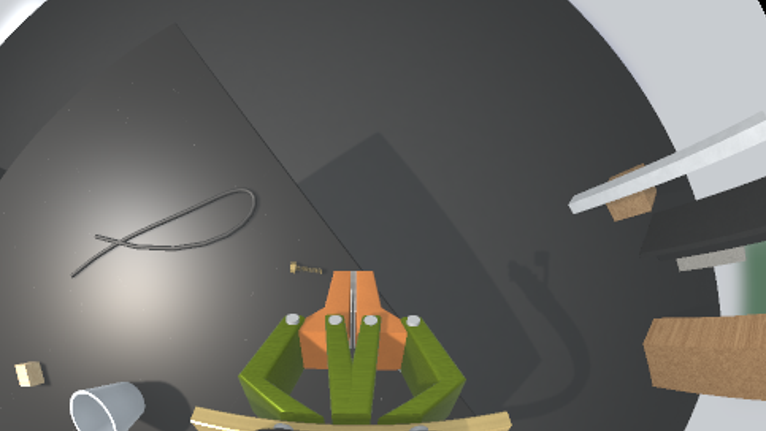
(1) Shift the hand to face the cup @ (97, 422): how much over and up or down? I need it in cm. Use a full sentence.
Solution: To aim the arm at the cup @ (97, 422), jog it 27.5 cm left and 18.6 cm down.
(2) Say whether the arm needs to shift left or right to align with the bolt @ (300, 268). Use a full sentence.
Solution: To center on the bolt @ (300, 268), the arm must translate left.
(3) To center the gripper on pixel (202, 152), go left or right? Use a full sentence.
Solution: From the hand's current position, pixel (202, 152) is to the left.
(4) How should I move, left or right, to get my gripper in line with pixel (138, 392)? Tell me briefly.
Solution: Pixel (138, 392) lies to the gripper's left.
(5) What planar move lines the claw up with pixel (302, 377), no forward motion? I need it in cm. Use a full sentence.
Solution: Before approaching pixel (302, 377), the arm must first move 5.1 cm left and 17.4 cm down.
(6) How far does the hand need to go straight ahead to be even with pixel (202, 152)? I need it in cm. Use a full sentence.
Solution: The forward offset of pixel (202, 152) from the gripper's fingertips along the tool axis is 20.4 cm.
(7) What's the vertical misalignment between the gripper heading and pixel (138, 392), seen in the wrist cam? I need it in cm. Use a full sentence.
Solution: Relative to where the jaws point in the wrist view, pixel (138, 392) is 19.0 cm down.
